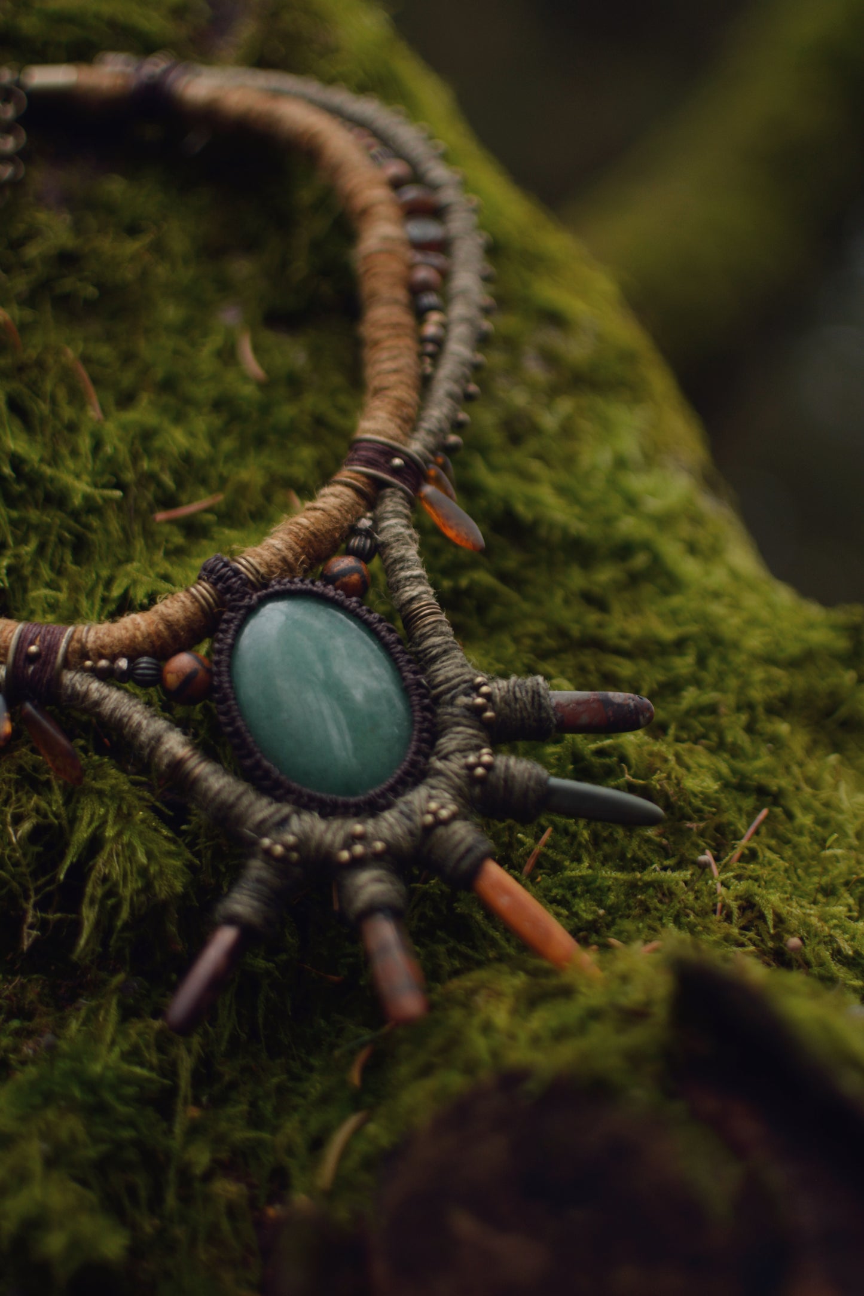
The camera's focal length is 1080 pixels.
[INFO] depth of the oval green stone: 19.2 cm.
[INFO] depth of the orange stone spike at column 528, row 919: 17.5 cm.
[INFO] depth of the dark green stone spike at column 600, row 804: 18.7 cm.
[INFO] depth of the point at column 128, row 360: 26.5 cm.
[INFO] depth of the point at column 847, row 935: 20.7 cm.
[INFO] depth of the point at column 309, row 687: 19.2 cm.
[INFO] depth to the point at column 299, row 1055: 18.7 cm.
